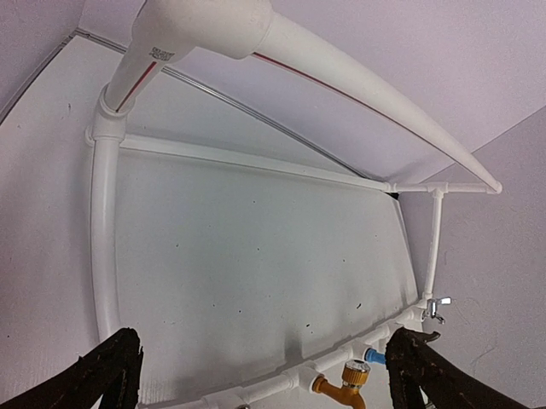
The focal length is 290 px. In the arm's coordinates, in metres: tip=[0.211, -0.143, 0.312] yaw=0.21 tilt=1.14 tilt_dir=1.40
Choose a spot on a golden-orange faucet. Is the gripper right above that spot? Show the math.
Golden-orange faucet: at (346, 387)
Where the gripper would land: (111, 344)
Offset right in the picture ≈ 0.298 m
Offset up in the picture ≈ -0.049 m
Picture right, in the arm's axes = (cos(yaw), sin(yaw)) = (cos(0.21), sin(0.21)) = (0.978, 0.208)
Picture up, in the arm's axes = (-sin(yaw), cos(yaw)) = (-0.208, 0.978)
Move = offset right * picture right + offset up * picture up = 0.298 * (0.978, 0.208) + (-0.049) * (-0.208, 0.978) = (0.302, 0.014) m
New position = tip + move = (0.211, -0.143) + (0.302, 0.014) = (0.513, -0.129) m
Distance to move = sqrt(0.302^2 + 0.014^2) = 0.302 m
Lined up (within 0.02 m)? 0.302 >= 0.02, so no
